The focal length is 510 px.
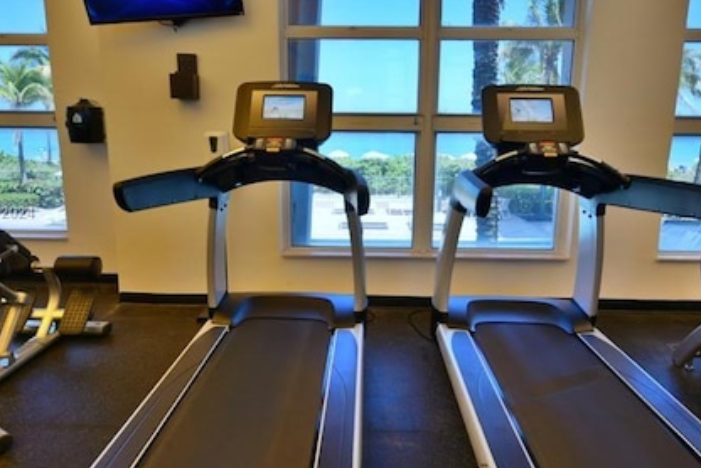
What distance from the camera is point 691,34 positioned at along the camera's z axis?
11.1ft

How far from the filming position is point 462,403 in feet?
7.41

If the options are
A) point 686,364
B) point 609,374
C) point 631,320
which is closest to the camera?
point 609,374

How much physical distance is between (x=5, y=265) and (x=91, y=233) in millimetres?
1702

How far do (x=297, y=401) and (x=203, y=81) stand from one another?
2269 millimetres

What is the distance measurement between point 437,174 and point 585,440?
6.96 feet

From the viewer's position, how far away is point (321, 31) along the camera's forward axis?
11.3ft

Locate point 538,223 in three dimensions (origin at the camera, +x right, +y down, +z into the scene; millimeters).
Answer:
(1399, -85, 3783)

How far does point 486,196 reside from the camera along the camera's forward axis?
227 cm

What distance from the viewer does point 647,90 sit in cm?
331

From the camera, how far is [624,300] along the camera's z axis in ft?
12.1

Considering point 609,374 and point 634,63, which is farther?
point 634,63

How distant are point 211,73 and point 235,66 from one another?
0.17m

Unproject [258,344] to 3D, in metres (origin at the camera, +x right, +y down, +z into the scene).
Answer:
(-0.47, 0.56, 2.63)

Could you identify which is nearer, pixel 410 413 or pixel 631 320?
pixel 410 413

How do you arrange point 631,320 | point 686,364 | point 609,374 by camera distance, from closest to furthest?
point 609,374
point 686,364
point 631,320

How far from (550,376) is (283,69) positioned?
2.50m

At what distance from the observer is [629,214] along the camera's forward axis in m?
3.50

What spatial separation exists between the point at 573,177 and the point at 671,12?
1486 mm

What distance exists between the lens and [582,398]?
220 centimetres

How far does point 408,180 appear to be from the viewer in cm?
371

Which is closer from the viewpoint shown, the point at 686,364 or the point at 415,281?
the point at 686,364

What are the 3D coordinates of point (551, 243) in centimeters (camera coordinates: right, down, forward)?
(148, 6, 374)
